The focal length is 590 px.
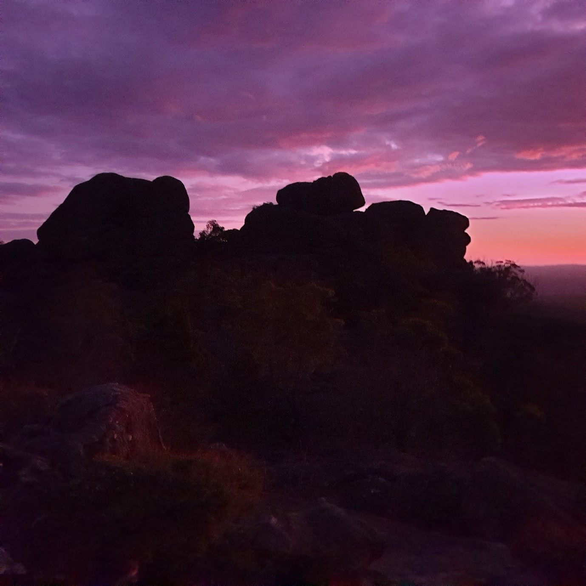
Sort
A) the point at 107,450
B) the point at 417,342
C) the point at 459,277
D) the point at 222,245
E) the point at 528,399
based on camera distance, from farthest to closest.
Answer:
the point at 222,245 → the point at 459,277 → the point at 417,342 → the point at 528,399 → the point at 107,450

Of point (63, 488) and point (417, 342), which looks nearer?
point (63, 488)

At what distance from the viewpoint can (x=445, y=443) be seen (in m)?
16.1

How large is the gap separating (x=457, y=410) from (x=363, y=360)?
575 centimetres

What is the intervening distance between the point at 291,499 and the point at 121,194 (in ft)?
160

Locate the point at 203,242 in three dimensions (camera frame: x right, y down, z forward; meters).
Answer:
(-8.84, -4.97, 58.00)

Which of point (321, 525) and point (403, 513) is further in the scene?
point (403, 513)

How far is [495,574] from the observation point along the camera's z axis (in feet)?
30.7

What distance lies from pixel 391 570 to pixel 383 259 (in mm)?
37353

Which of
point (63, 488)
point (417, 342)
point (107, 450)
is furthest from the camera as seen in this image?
point (417, 342)

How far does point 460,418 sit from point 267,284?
7459 mm

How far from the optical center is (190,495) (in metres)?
7.77

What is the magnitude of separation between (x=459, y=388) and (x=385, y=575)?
8.46m

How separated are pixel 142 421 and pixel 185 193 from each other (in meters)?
49.2

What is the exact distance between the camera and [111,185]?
56.6 m

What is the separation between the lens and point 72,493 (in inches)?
306

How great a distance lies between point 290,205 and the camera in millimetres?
61094

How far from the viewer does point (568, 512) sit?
10.7 metres

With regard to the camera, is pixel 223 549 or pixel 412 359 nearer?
pixel 223 549

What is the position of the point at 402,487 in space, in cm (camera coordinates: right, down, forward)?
(233, 415, 1251)

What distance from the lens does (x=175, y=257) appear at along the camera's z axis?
5309 centimetres

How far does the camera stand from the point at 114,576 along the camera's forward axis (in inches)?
290

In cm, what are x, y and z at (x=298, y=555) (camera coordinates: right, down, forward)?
(8, 397, 884)
